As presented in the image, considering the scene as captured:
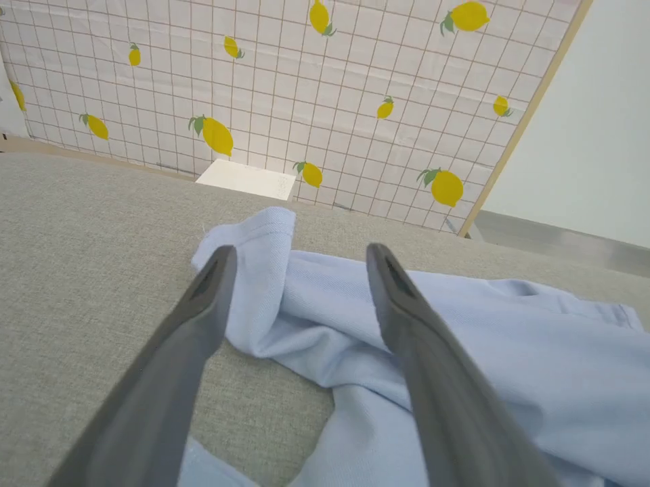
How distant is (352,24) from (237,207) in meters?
0.538

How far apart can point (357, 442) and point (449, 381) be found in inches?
4.49

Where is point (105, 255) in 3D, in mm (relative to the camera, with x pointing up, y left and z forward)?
(-9, 160, 225)

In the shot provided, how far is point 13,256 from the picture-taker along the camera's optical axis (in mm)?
205

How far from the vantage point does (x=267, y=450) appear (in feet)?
0.507

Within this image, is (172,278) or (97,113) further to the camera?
(97,113)

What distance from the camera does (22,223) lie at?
0.760 ft

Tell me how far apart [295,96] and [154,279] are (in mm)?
639

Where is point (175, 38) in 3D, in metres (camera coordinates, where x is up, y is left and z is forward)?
(0.455, 0.329, 0.676)

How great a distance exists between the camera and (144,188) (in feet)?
1.045

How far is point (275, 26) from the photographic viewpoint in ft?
2.145

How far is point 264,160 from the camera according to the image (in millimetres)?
845

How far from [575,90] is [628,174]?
0.324 metres

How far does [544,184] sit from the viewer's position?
1.028 metres

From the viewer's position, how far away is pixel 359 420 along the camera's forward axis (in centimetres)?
16.7

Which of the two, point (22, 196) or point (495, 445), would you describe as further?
point (22, 196)

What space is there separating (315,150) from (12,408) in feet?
2.489

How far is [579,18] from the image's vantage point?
2.039 feet

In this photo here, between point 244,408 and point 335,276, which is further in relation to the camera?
point 335,276

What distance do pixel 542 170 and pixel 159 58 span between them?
1.070 metres

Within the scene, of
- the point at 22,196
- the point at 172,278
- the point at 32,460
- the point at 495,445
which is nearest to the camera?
the point at 495,445

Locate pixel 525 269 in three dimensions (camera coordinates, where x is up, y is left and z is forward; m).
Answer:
(-0.025, -0.197, 0.346)

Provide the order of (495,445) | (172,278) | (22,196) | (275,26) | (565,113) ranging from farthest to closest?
(565,113), (275,26), (22,196), (172,278), (495,445)
